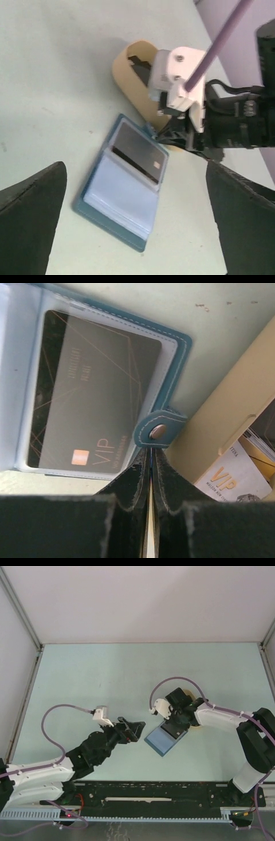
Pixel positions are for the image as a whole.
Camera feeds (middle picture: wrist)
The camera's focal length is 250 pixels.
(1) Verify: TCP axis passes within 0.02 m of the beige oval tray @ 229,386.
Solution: no
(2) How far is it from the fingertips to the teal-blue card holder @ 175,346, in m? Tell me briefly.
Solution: Roughly 0.061 m.
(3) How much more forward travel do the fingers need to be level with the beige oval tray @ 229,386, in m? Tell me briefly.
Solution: 0.019 m.
